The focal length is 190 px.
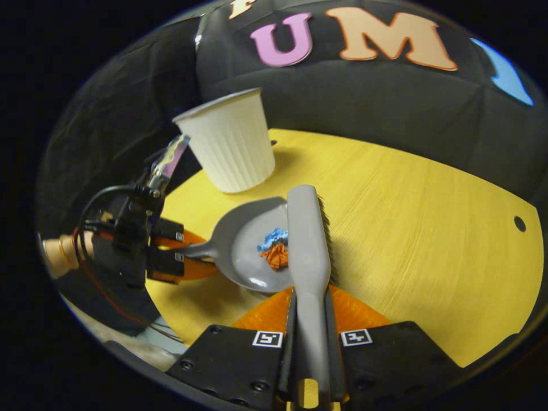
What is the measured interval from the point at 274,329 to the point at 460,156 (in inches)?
28.92

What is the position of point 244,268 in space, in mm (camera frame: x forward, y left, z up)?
(287, 53, -116)

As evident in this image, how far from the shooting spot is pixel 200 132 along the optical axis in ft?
1.160

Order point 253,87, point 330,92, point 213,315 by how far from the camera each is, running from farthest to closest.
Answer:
point 253,87 → point 330,92 → point 213,315

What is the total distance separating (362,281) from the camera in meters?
0.245

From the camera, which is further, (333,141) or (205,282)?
(333,141)

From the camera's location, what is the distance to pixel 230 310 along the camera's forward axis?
0.849 feet

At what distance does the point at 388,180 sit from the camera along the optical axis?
1.325 ft

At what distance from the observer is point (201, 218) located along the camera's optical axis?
18.42 inches

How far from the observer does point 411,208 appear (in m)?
0.318

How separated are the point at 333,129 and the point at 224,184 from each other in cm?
49.7

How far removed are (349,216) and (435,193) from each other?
0.252 meters

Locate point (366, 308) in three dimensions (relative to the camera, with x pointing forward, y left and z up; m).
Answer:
(0.091, -0.056, -0.077)

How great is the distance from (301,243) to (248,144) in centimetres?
34.0

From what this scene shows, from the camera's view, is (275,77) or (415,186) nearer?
(415,186)

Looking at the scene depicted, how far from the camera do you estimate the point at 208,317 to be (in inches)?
9.98

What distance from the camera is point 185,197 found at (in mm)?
570

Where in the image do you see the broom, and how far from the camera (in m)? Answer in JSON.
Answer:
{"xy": [309, 240], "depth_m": 0.144}
